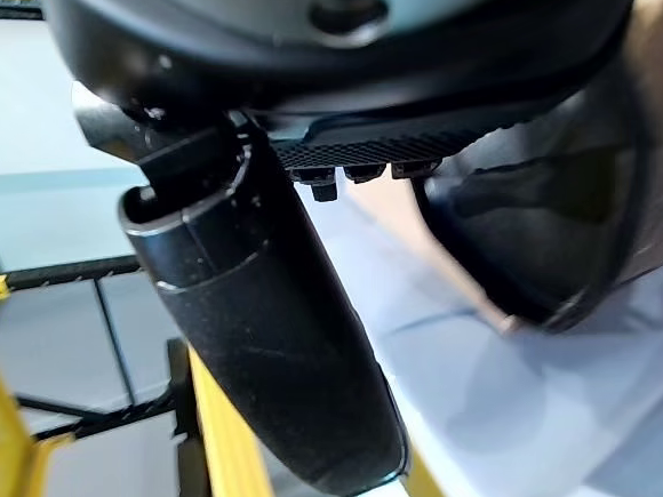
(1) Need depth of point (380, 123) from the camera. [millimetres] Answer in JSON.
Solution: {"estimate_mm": 61}
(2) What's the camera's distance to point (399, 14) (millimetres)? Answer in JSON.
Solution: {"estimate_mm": 43}
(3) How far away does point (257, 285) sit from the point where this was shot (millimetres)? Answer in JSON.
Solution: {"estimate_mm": 61}
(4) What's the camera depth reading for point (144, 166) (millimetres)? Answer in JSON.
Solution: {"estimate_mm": 54}
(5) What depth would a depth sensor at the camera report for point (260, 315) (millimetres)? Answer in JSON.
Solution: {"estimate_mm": 63}
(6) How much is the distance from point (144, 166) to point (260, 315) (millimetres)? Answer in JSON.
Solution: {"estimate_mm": 32}
